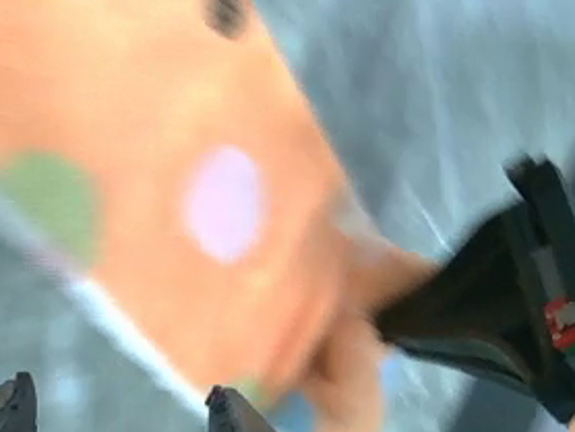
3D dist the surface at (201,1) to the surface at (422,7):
15.2 centimetres
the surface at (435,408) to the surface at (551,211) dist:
21.6 centimetres
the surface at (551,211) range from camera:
29.6 centimetres
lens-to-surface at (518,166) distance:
32.0 centimetres
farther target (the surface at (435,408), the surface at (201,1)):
the surface at (435,408)
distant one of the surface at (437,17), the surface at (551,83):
the surface at (551,83)
